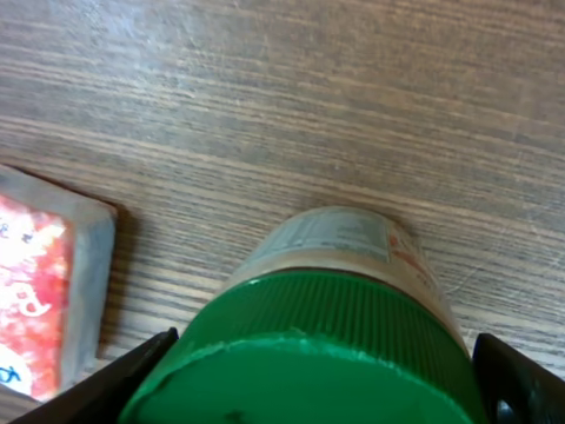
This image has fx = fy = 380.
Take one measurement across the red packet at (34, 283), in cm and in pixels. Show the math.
True size ≈ 8.1 cm
Edges: (34, 176), (34, 399)
Apparent size = 399 − 176 = 223 px
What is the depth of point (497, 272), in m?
0.13
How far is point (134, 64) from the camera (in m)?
0.13
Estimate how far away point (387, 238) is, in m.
0.11
